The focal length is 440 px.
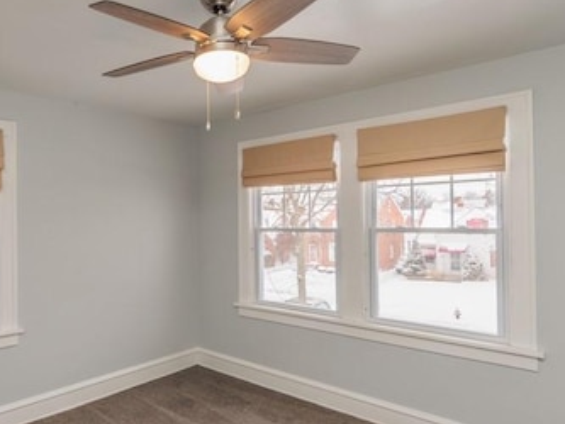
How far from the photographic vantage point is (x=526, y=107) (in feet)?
9.95

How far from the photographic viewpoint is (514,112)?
3069mm

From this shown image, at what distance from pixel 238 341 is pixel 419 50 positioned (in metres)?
2.83

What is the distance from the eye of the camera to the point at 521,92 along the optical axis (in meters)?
3.05

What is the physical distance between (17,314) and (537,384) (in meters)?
3.41

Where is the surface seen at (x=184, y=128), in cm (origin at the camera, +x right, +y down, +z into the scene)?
(-103, -85, 443)

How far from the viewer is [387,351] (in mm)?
3434

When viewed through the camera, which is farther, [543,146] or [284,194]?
[284,194]

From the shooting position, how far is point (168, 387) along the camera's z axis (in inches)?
149

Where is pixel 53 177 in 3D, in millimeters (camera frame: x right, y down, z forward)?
(-1817, -277, 3230)

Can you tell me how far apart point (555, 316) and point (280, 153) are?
217cm

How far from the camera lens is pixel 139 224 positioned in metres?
3.94

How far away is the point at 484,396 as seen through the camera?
309cm

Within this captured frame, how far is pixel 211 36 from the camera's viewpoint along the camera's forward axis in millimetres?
1706

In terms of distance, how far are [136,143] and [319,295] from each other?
6.94 feet

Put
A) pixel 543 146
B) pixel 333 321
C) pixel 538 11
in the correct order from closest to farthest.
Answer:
pixel 538 11
pixel 543 146
pixel 333 321

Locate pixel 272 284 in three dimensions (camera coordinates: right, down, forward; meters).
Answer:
(-0.13, 0.67, 4.15)

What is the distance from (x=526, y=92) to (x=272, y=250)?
2.17 m

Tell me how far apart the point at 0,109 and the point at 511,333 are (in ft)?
12.1

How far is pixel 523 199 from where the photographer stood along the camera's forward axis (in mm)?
3024

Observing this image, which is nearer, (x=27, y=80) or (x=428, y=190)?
(x=27, y=80)

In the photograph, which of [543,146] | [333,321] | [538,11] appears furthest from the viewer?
[333,321]

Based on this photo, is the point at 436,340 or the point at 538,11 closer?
the point at 538,11
